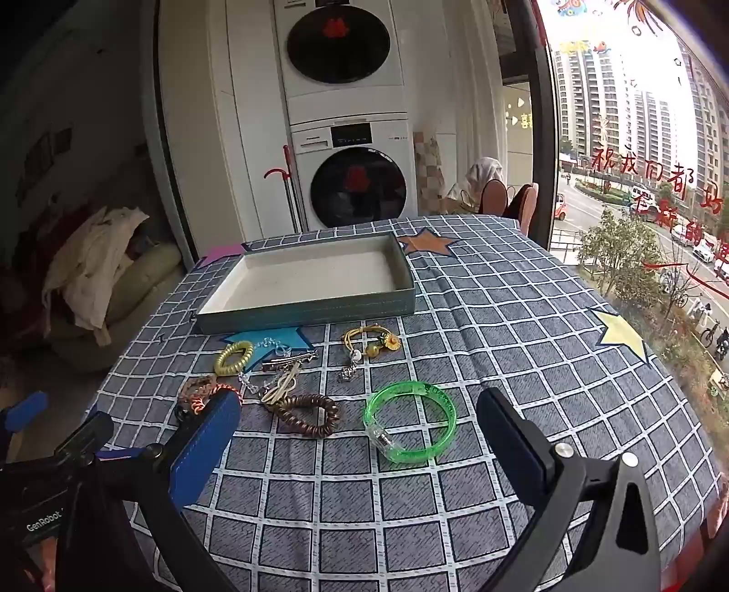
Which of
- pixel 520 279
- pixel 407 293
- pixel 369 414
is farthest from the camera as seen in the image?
pixel 520 279

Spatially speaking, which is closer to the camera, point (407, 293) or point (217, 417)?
point (217, 417)

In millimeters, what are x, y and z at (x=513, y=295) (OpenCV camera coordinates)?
(215, -21, 344)

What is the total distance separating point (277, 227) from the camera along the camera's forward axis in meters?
1.460

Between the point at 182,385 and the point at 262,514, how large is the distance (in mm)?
191

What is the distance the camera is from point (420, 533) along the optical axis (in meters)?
0.139

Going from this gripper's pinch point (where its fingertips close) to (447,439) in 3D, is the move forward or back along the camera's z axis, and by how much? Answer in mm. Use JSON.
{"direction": "forward", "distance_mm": 57}

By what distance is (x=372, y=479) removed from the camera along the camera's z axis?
17.8 centimetres

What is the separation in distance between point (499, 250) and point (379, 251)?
0.229 meters

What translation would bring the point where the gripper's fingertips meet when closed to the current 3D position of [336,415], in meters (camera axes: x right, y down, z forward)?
(-0.018, 0.048, 0.088)

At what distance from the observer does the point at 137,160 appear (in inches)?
45.69

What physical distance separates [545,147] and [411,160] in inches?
27.11

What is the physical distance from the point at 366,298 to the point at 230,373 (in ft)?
0.575

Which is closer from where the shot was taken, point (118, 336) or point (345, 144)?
point (118, 336)

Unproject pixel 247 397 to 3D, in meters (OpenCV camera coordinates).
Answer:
(-0.110, 0.087, 0.258)

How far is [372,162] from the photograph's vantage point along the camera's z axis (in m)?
1.273

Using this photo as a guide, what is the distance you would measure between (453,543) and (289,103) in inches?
61.09

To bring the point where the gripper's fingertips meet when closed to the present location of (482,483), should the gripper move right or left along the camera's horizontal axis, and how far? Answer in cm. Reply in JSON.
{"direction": "right", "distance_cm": 8.9}

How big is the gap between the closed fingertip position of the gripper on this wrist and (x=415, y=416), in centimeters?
11.6

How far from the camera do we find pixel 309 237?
0.619 metres

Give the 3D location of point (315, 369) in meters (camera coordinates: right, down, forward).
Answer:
(-0.043, 0.060, 0.283)

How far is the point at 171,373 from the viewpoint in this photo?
295mm

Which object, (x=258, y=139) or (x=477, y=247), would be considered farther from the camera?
(x=258, y=139)

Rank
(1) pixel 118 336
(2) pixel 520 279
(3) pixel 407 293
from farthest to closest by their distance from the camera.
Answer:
(1) pixel 118 336
(2) pixel 520 279
(3) pixel 407 293

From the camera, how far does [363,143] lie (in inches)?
47.80

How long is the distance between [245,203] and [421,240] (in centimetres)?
103.6

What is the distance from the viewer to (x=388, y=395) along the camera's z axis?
0.779 ft
